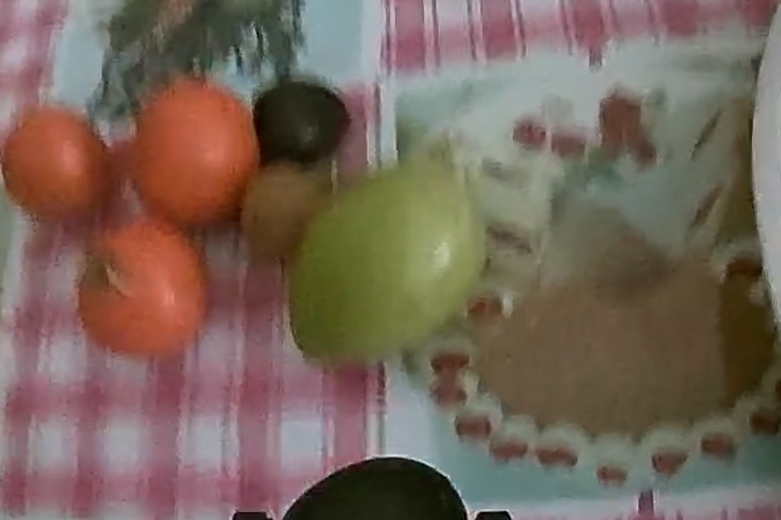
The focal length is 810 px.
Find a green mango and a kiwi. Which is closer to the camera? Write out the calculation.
Green mango: pixel (387, 260), depth: about 17.7 cm
Kiwi: pixel (283, 206), depth: about 20.1 cm
Comparison: 17.7 < 20.1
Closer: green mango
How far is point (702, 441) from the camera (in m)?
0.18
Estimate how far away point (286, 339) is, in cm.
21.5
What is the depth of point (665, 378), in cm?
18.3
